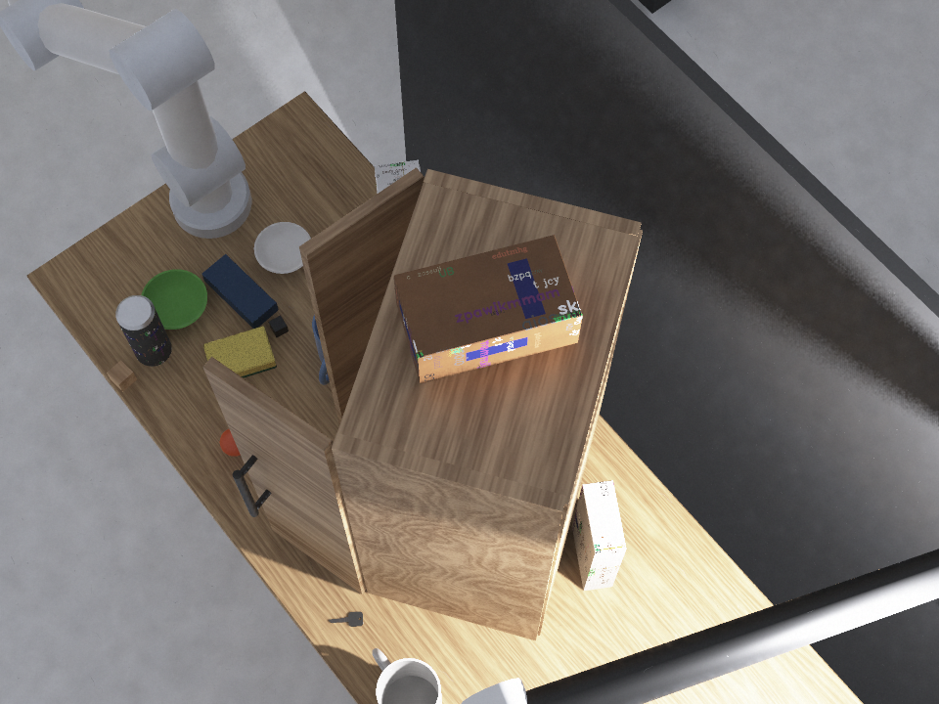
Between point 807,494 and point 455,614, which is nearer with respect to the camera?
point 455,614

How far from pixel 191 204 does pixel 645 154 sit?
0.651 m

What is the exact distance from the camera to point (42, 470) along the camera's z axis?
9.454ft

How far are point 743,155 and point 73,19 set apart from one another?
0.904 meters

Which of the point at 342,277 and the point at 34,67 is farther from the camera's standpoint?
the point at 34,67

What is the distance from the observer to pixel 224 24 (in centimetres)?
331.1

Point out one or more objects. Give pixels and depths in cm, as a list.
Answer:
- can (144, 330): 196.8 cm
- bowl (281, 247): 215.1 cm

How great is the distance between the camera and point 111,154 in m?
3.173

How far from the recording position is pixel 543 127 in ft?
6.874

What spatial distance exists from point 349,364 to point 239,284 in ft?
1.204

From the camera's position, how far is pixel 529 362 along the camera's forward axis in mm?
1454

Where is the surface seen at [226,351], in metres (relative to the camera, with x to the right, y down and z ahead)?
(-0.346, -0.001, 2.060)

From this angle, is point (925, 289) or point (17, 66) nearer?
point (925, 289)

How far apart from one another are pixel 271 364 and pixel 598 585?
55.6 centimetres

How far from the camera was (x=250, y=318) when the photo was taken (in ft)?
6.826

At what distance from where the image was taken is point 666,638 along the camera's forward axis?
1.925m

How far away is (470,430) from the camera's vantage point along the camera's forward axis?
4.674ft

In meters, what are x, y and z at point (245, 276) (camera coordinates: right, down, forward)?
(-0.327, -0.110, 2.107)
